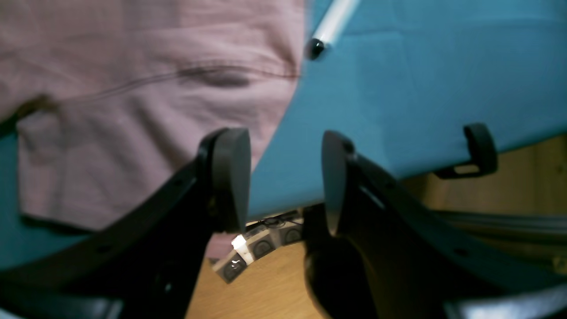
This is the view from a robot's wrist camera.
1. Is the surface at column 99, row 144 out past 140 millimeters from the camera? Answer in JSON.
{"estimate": true}
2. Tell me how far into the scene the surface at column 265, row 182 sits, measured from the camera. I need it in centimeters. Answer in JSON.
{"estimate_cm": 22.1}
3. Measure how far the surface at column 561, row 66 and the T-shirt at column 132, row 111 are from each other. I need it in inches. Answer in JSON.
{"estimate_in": 23.5}
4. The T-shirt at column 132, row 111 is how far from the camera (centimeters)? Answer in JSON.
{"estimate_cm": 19.8}
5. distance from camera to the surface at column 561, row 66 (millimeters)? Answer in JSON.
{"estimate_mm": 373}
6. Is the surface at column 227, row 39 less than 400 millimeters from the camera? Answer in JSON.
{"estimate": true}
